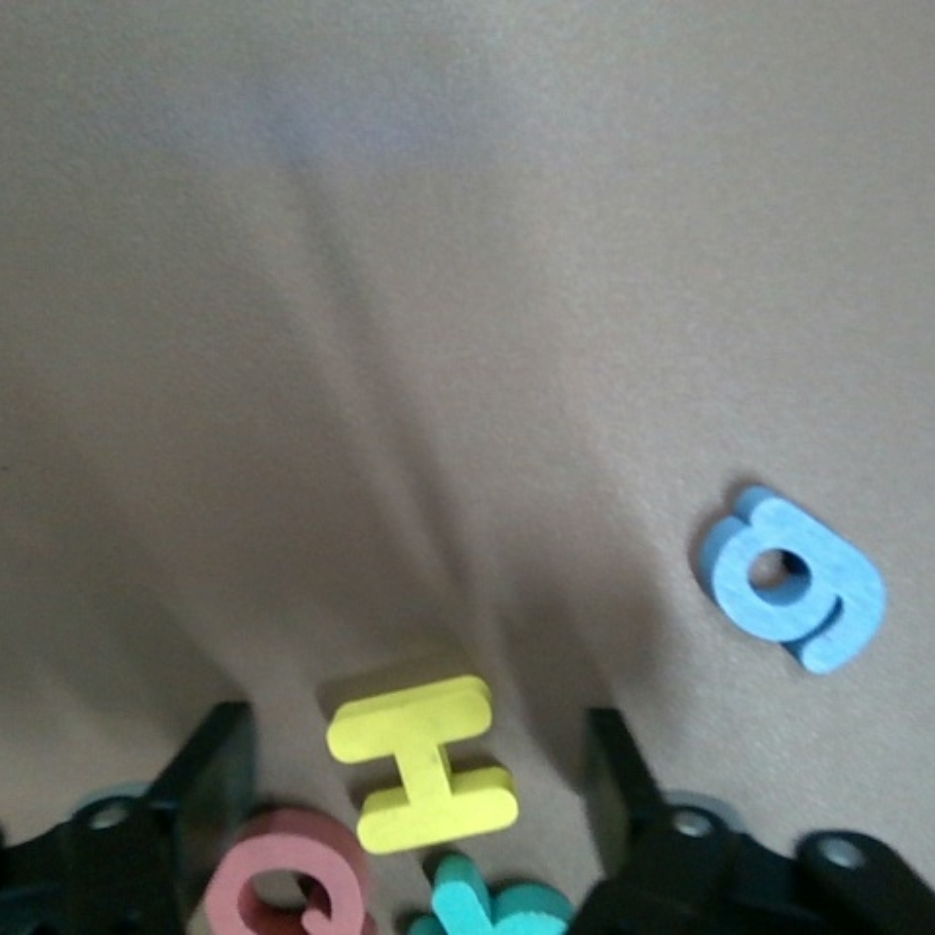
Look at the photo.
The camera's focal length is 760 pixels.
I want to know how far the teal letter located at (489,908) is from the camera. Report lengths in cm. Round it.
Answer: Roughly 15 centimeters
Point the gripper at the red letter located at (293,887): going by the camera picture, up or down?
Answer: Down
L/R offset to the red letter located at (293,887) from the tips (cm)? Round it.
Answer: Left: 3 centimeters
